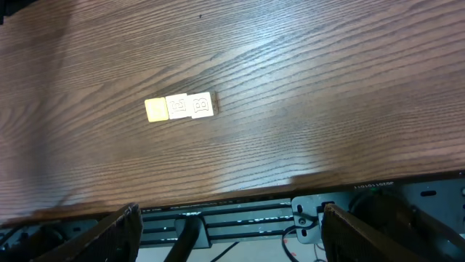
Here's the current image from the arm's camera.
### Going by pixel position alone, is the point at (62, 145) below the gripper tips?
No

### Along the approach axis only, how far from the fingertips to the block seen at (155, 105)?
224 millimeters

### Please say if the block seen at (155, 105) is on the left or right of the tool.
Left

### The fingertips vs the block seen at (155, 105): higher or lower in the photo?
Lower

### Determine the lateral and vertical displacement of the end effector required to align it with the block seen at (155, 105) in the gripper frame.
Left 100 millimeters; down 28 millimeters

